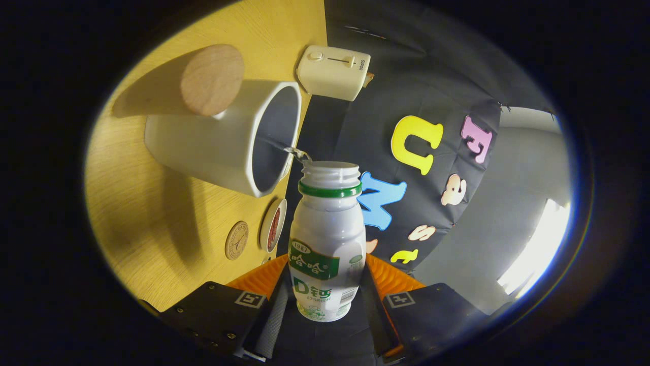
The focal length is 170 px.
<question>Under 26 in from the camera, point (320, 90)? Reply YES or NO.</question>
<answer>YES</answer>
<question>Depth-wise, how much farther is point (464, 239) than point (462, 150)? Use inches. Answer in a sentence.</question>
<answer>I'd say 9.0 in.</answer>
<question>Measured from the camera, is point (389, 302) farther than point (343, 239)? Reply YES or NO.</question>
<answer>NO</answer>
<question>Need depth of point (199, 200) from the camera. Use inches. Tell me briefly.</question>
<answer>Roughly 7.0 in.</answer>
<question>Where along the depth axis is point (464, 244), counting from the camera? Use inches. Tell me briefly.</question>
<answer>Close to 40.7 in.</answer>
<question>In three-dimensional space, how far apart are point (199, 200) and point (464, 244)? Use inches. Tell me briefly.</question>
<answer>67.7 in or so.</answer>
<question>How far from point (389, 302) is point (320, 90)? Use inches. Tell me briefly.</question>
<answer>Best guess: 22.6 in.</answer>
